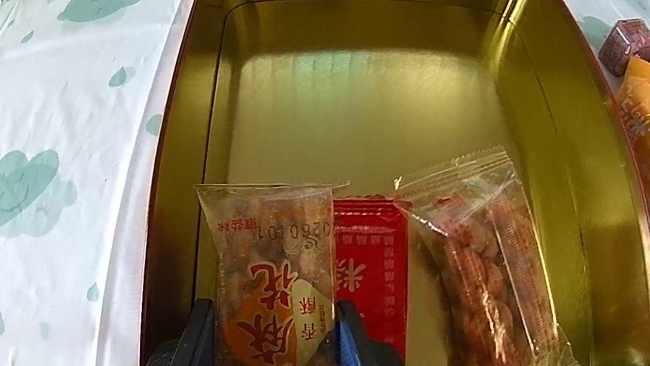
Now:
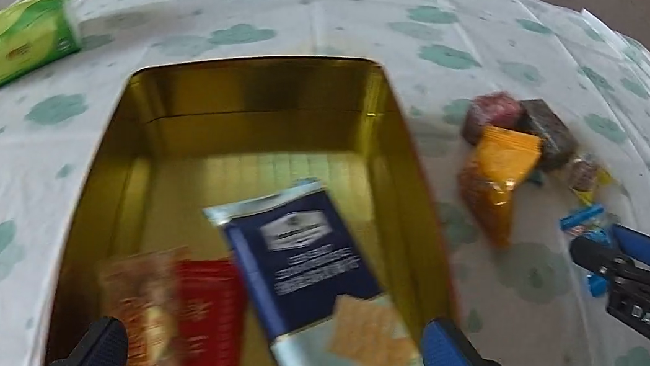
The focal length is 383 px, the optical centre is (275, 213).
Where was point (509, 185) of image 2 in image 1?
out of view
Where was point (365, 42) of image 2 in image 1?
out of view
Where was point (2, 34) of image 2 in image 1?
out of view
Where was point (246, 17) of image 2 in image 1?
out of view
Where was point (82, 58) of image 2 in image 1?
out of view
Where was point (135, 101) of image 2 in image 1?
out of view
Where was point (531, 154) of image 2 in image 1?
out of view
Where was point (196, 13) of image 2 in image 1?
out of view
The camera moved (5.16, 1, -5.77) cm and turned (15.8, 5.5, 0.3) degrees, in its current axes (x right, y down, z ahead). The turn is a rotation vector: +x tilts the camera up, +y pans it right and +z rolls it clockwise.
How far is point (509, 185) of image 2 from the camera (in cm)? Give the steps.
Same point in image 1: out of view, so can't triangulate
Depth by eye ≈ 19.6 cm
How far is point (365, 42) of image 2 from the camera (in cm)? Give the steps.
Same point in image 1: out of view, so can't triangulate
Depth by eye ≈ 34.4 cm
